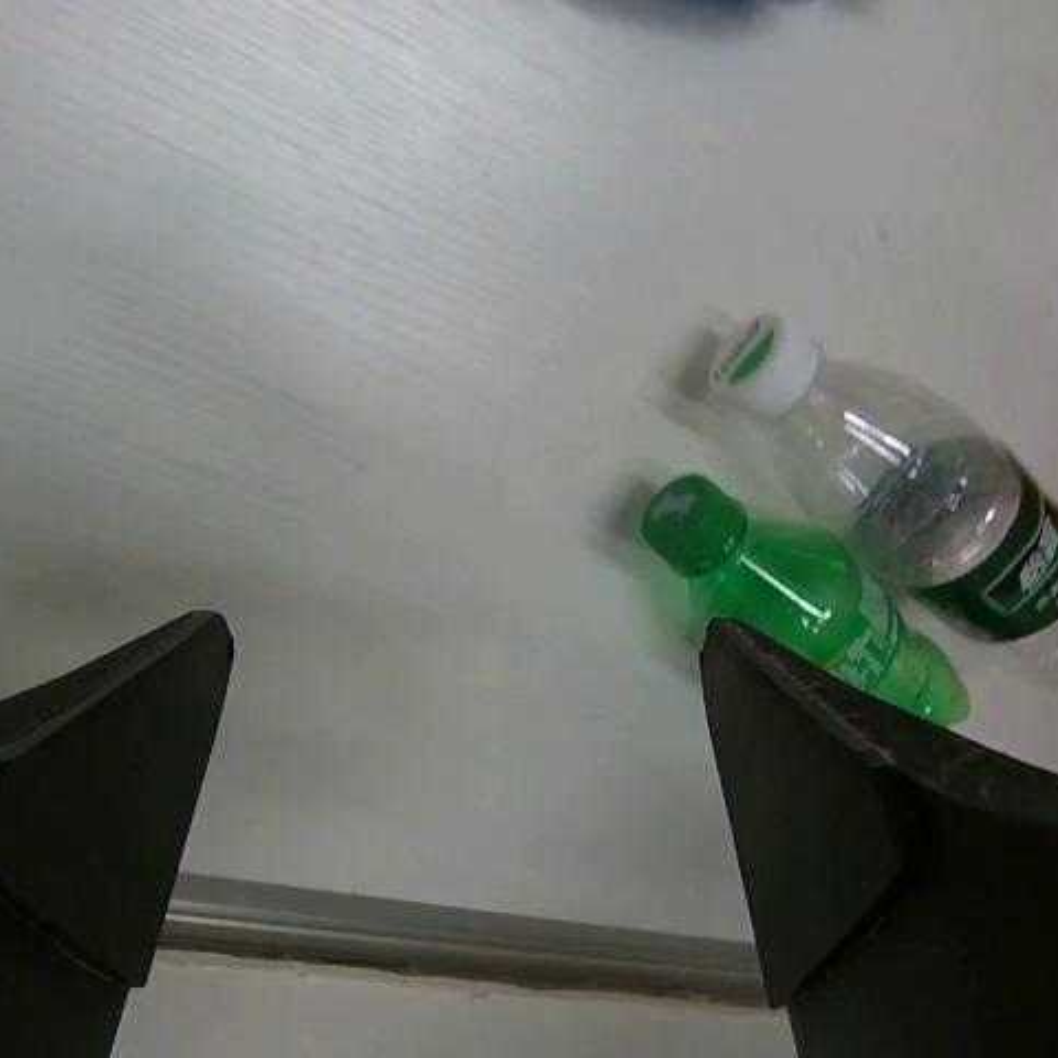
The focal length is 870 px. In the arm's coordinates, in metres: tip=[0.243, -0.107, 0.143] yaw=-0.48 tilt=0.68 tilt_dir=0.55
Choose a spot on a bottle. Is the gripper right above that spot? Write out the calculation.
Bottle: pixel (781, 578)
Spot straight below the gripper: (310, 467)
Gap right in the picture ≈ 0.145 m
Gap up in the picture ≈ -0.040 m
Picture right, in the arm's axes = (cos(yaw), sin(yaw)) = (cos(-0.48), sin(-0.48)) = (0.887, -0.462)
Picture up, in the arm's axes = (-sin(yaw), cos(yaw)) = (0.462, 0.887)
Move = gap right * picture right + gap up * picture up = 0.145 * (0.887, -0.462) + (-0.040) * (0.462, 0.887) = (0.110, -0.102) m
New position = tip + move = (0.243, -0.107) + (0.110, -0.102) = (0.353, -0.209) m
Distance to move = sqrt(0.110^2 + (-0.102)^2) = 0.150 m
Lined up (within 0.02 m)? 0.150 >= 0.02, so no
